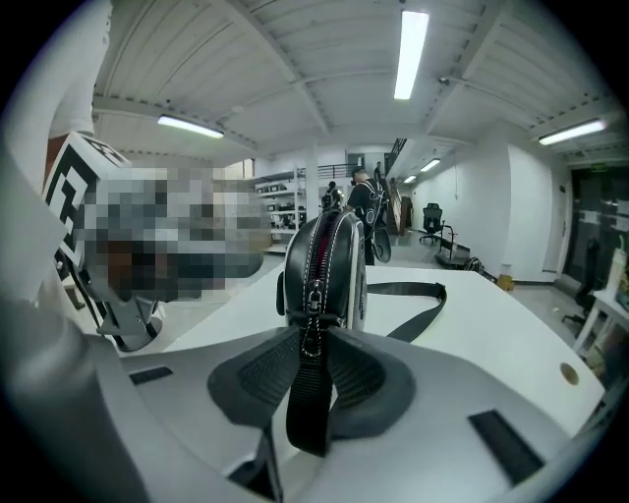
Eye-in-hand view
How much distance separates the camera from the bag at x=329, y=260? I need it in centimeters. Roughly 11.6 cm from the viewpoint.
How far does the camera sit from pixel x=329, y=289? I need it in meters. It's about 0.111 m away.
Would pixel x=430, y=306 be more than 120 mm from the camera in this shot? Yep.
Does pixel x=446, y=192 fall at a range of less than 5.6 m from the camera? Yep.
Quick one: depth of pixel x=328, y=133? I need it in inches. Roughly 100.9 in.
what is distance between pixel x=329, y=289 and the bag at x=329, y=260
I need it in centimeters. About 2.2 cm.
